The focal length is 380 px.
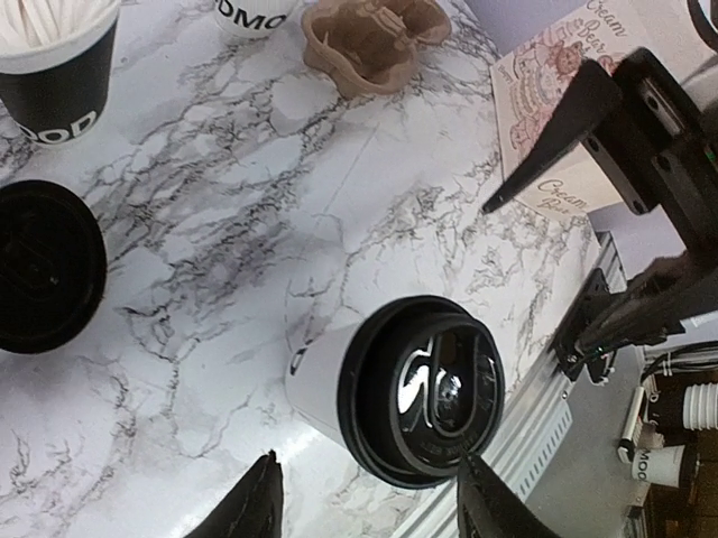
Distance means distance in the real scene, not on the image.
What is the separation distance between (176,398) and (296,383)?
0.075 meters

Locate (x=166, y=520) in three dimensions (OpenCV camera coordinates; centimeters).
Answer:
(-12.2, 15.0, 17.7)

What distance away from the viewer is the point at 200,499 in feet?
0.629

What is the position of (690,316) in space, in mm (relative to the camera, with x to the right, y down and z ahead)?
(131, 16, 114)

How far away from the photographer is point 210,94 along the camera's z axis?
0.242 meters

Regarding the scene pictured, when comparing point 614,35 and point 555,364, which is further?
point 555,364

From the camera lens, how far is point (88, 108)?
0.161 meters

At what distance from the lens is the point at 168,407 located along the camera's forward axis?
19.6 cm

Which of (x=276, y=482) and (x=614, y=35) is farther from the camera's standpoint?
(x=614, y=35)

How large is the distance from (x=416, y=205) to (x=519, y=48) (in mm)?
297

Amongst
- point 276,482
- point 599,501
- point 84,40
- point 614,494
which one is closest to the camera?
point 276,482

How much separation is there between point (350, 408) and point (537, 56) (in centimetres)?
45.5

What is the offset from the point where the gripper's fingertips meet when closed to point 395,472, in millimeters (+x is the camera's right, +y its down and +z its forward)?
(11, 26, 47)

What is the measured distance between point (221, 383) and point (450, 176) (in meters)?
0.279

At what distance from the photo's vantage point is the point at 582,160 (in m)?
0.320

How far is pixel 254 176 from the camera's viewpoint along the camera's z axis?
25.1 centimetres

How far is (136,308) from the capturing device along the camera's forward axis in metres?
0.196

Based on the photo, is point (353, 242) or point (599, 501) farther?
point (599, 501)

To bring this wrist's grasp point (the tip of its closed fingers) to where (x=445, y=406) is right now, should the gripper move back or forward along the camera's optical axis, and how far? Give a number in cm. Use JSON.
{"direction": "forward", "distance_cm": 5.5}

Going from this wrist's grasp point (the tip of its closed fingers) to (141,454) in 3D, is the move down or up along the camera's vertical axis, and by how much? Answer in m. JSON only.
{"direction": "down", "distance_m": 0.052}

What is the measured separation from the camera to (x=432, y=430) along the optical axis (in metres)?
0.142

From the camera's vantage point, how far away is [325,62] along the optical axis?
0.290 metres

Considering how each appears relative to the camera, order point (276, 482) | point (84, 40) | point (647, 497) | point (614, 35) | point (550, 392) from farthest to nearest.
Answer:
point (647, 497) → point (550, 392) → point (614, 35) → point (84, 40) → point (276, 482)

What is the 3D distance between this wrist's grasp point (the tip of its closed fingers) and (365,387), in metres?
0.048

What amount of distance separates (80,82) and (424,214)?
10.98 inches

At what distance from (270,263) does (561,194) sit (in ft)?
1.065

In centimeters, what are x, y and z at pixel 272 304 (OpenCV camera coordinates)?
(-6.2, 1.8, 24.3)
